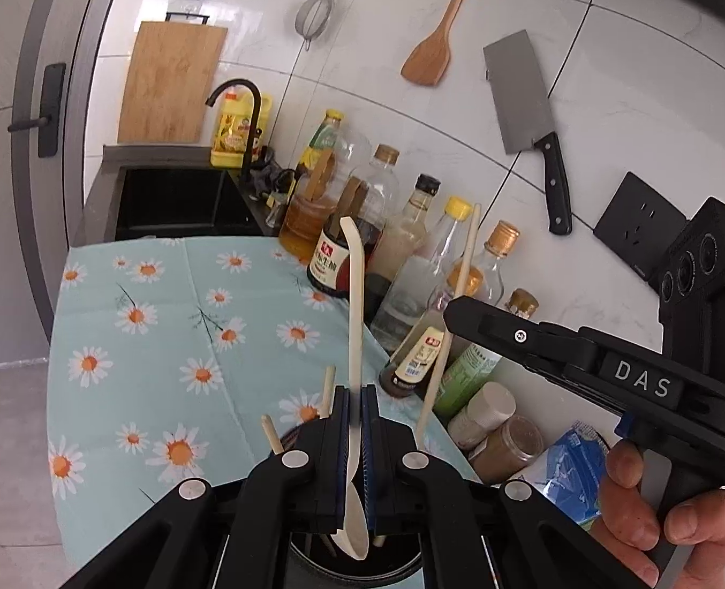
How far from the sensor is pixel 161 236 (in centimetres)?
81.0

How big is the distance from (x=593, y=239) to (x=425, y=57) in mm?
396

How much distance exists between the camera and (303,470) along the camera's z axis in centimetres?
7.1

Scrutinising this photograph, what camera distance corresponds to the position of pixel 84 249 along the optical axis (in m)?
0.408

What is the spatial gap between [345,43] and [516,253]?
0.646 metres

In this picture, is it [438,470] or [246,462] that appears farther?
[246,462]

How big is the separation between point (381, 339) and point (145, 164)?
79.0cm

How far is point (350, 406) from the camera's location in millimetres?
116

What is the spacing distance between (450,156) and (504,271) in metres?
0.191

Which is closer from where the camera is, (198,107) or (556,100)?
(556,100)

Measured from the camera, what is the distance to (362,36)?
57.6 cm

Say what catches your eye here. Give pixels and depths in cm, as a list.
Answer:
- daisy-cloth tabletop (153, 330): 36.3 cm
- cream spoon (355, 330): 13.8 cm
- dark utensil holder (355, 579): 11.1 cm

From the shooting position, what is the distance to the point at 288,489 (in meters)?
0.067

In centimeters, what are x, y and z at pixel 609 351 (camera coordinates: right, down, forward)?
(8.0, 1.7, 8.4)

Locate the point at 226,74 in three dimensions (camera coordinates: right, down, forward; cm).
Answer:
(-38.2, -63.8, 73.6)

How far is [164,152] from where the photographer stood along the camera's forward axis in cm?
76.7

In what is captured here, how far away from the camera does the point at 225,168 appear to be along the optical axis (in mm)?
862

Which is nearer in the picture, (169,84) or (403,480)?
(403,480)
